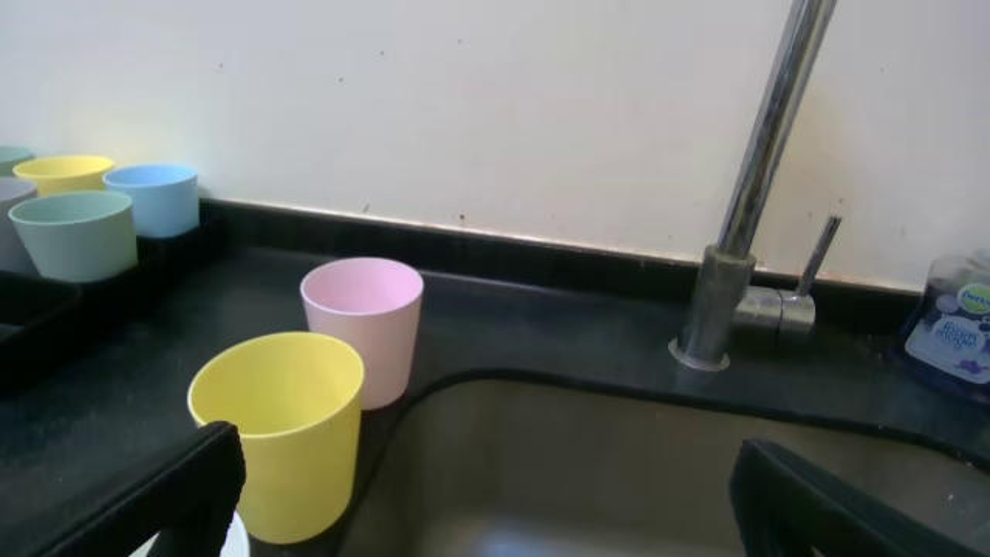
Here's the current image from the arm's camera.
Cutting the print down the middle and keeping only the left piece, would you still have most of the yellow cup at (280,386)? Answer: yes
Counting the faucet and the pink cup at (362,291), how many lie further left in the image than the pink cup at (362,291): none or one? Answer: none
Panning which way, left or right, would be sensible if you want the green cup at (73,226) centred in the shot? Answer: left
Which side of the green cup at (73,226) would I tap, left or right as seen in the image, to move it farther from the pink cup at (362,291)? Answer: right
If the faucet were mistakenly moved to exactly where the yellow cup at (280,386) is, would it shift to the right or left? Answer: left
